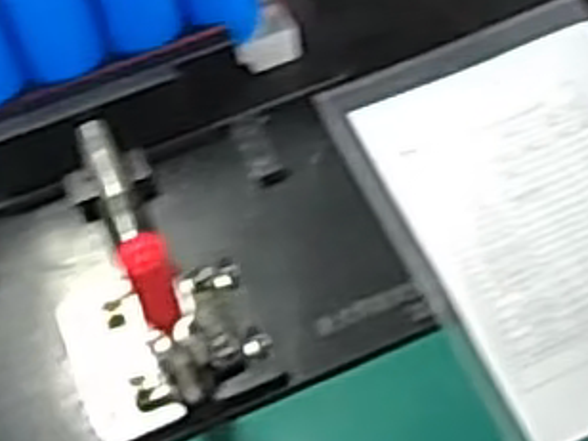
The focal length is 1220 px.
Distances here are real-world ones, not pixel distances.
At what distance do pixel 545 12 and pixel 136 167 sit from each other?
0.248 meters

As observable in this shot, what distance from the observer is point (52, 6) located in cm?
59.5

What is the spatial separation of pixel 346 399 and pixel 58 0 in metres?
0.236

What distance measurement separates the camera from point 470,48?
26.89 inches

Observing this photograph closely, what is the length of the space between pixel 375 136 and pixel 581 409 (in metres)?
0.181

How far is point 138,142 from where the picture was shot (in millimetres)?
634

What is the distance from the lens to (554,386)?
1.917 ft

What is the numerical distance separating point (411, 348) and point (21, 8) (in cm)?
24.8

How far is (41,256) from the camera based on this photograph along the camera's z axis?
2.072ft

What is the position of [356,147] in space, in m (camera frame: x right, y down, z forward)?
(0.034, -0.039, 0.656)

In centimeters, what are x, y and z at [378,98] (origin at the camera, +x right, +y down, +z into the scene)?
(4.7, -6.8, 67.4)

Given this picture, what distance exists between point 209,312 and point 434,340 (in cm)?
11.0

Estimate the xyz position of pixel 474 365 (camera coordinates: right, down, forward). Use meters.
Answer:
(0.087, 0.070, 0.594)

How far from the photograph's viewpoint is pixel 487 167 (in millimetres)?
645

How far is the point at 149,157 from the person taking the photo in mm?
652

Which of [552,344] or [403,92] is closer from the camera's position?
[552,344]

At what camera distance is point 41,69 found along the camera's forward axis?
622 millimetres

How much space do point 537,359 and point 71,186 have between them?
0.819 ft

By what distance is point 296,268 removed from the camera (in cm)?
62.5
